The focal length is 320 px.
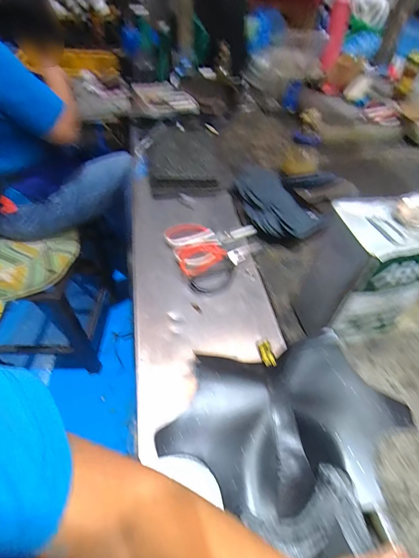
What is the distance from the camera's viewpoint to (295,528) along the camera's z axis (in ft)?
1.13

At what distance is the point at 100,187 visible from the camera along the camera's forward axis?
3.170ft

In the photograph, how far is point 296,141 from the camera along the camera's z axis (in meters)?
0.81

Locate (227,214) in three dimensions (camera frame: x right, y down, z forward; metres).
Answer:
(0.043, -0.155, 0.774)

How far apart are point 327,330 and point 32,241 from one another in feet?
3.03

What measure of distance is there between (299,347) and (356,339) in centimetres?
9.3

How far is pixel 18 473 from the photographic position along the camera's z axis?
0.17m

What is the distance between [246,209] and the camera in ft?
2.43

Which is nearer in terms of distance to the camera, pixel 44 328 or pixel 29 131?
pixel 29 131

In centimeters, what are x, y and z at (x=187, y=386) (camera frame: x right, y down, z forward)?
(-3.3, 16.0, 47.8)

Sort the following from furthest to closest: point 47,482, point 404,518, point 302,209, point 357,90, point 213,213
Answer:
1. point 357,90
2. point 213,213
3. point 302,209
4. point 404,518
5. point 47,482

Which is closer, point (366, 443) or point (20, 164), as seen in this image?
point (366, 443)

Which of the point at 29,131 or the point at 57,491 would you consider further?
the point at 29,131

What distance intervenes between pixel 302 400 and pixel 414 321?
25.8 cm

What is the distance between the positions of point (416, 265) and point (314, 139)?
510 mm

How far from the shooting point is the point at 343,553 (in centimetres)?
32.9

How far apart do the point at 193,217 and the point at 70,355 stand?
92.5 centimetres

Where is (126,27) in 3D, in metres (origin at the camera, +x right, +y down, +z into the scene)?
(-0.284, -0.865, 1.106)

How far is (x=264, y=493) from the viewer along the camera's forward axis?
39.1cm

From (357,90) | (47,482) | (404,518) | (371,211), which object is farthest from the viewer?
(357,90)

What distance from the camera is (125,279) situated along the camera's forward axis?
1685 mm

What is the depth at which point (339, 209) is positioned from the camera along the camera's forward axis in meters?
0.43

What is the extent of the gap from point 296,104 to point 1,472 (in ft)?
4.49
